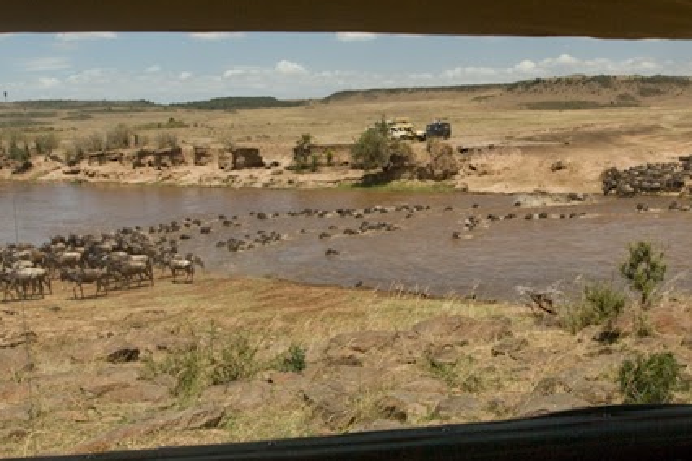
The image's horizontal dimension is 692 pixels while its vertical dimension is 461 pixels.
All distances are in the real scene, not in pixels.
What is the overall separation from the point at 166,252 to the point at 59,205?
1722 centimetres

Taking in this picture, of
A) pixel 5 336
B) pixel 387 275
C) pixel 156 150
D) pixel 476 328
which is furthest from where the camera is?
pixel 156 150

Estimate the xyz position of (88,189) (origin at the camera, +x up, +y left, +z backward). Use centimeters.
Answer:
(190, 1186, -4129)

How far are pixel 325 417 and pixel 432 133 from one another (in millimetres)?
37789

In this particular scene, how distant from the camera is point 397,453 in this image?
144 centimetres

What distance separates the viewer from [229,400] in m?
7.21

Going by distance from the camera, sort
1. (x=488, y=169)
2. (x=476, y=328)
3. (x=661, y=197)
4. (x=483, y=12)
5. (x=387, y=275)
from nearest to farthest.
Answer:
(x=483, y=12) < (x=476, y=328) < (x=387, y=275) < (x=661, y=197) < (x=488, y=169)

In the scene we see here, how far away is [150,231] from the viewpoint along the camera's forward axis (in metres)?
25.7

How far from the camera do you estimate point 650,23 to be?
3837mm

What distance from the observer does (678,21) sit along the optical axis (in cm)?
379

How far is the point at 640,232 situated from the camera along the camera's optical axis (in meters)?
21.6

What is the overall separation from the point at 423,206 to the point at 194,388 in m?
20.9

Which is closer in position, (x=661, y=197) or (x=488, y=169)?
(x=661, y=197)

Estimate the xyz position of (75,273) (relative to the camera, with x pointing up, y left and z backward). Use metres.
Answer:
(-0.85, 5.28, -17.49)

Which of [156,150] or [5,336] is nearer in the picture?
[5,336]

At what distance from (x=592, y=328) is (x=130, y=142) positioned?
45.3m

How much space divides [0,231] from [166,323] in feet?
55.9

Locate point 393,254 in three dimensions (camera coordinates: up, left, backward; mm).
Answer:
(-545, -1115, -19947)

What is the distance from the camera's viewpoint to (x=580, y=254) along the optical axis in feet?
62.5

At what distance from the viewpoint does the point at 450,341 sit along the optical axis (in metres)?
9.28

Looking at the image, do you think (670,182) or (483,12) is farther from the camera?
(670,182)

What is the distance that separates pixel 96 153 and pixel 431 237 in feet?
96.5

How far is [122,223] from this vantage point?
94.9 feet
